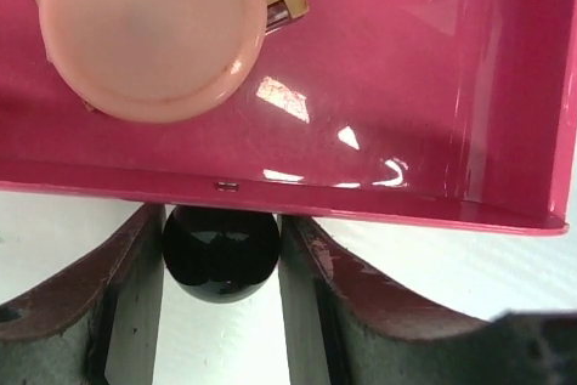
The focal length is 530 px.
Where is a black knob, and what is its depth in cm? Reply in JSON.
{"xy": [221, 243], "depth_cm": 12.5}
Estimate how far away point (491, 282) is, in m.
0.179
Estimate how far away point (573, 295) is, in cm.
18.2
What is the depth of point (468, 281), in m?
0.179
